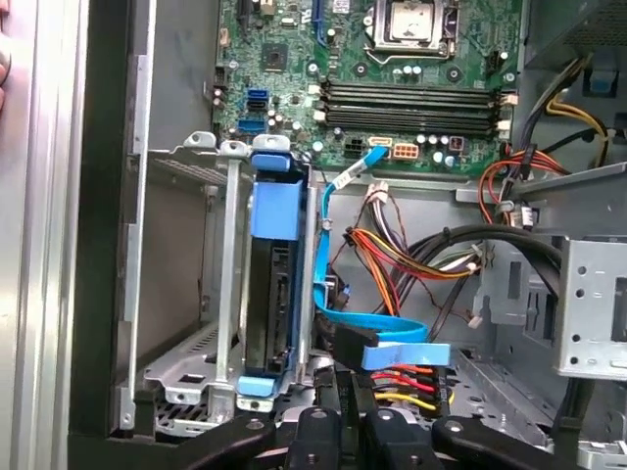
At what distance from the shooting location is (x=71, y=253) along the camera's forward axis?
0.359m

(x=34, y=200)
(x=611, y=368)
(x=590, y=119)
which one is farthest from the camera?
(x=34, y=200)

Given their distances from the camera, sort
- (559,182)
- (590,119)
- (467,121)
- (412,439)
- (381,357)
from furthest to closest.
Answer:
(467,121) > (590,119) > (559,182) > (381,357) > (412,439)

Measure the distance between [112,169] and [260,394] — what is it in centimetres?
12.3

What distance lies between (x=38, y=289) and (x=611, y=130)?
0.489 m

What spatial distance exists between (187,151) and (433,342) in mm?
260

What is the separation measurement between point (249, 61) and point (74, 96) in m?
0.170

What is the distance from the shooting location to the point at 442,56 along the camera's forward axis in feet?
1.021

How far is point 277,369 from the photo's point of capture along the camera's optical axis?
0.625 feet

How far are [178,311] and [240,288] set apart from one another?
10.9cm

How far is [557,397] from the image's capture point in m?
0.231

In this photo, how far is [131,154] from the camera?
0.576 feet

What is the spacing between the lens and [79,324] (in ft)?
0.568

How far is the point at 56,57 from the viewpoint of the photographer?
0.354 metres

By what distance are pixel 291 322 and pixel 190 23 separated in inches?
9.03

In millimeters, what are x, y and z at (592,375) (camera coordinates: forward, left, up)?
(171, -124, -61)

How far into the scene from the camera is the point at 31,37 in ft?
1.163

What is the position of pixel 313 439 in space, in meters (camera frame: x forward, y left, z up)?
(0.098, 0.000, -0.051)

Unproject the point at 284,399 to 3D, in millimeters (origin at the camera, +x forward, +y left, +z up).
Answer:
(196, 15, -82)

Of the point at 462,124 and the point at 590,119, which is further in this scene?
the point at 462,124

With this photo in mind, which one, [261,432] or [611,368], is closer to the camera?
[261,432]

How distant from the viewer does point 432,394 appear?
171 millimetres
